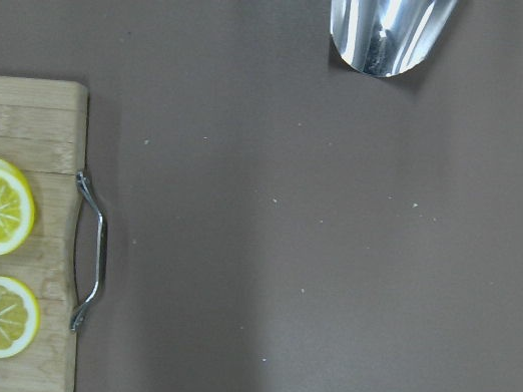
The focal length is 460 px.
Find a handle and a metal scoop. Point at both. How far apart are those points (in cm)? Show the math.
Handle: pixel (82, 180), depth ≈ 33.4 cm
Metal scoop: pixel (383, 37), depth ≈ 32.1 cm
Offset across the image ≈ 23.6 cm
Depth offset = 33.4 - 32.1 = 1.3 cm
Straight-line distance = √(offset across the image² + depth offset²) = √(23.6² + 1.3²) = 23.6 cm
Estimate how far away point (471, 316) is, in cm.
34.7
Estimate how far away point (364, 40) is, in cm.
32.2
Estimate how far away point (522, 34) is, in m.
0.335
